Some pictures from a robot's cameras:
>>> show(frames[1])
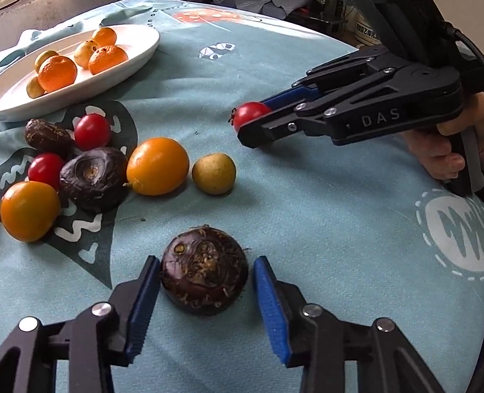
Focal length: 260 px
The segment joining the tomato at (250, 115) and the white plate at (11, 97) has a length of 31 cm.
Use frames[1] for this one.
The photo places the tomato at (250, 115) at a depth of 17 cm.
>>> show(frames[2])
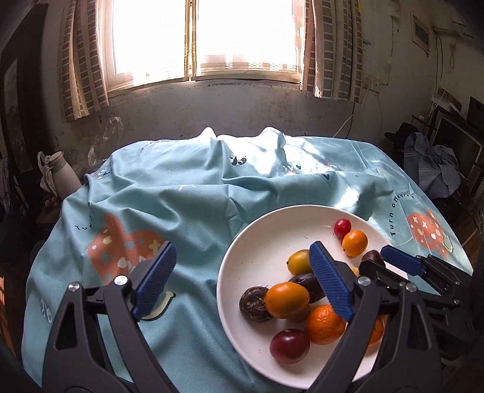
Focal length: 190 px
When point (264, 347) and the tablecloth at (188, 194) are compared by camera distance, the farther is the tablecloth at (188, 194).
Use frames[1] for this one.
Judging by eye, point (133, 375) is 9 cm from the camera.
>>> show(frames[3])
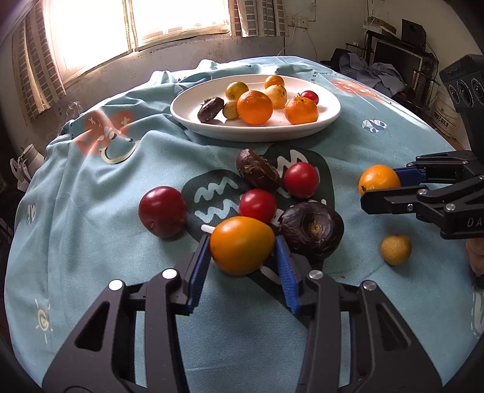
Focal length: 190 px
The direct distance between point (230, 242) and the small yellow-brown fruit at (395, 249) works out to 12 cm.
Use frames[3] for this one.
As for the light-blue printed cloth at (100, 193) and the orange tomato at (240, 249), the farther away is the light-blue printed cloth.
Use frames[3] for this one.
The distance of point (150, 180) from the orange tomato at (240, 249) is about 14 cm.
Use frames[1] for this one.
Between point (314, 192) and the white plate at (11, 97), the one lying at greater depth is the white plate at (11, 97).
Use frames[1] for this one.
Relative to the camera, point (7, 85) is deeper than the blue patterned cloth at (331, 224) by 6 cm.
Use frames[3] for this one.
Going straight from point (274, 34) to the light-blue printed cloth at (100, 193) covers 108 cm.
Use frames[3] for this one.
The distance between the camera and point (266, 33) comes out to 71 cm.
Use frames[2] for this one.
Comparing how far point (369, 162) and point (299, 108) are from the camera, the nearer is point (369, 162).
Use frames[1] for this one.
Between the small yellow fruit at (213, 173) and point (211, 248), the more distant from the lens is the small yellow fruit at (213, 173).
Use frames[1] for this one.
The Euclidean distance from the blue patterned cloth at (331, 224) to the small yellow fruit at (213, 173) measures 8 cm.
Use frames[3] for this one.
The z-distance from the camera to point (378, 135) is 22 cm.
